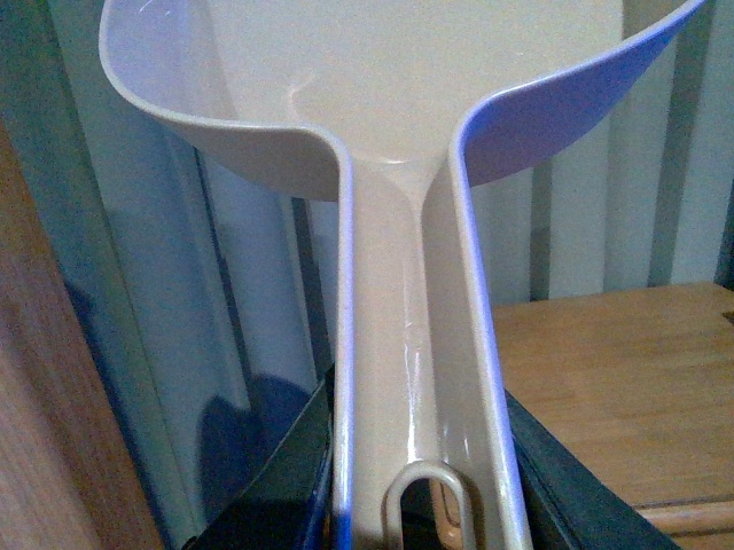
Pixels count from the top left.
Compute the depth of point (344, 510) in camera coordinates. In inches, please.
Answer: 2.7
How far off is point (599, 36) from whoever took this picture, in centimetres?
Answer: 17.2
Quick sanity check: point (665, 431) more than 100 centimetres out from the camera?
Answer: no
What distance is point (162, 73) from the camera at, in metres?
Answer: 0.183
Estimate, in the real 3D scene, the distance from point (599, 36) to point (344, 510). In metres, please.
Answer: 0.188
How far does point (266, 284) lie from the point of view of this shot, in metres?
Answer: 0.696
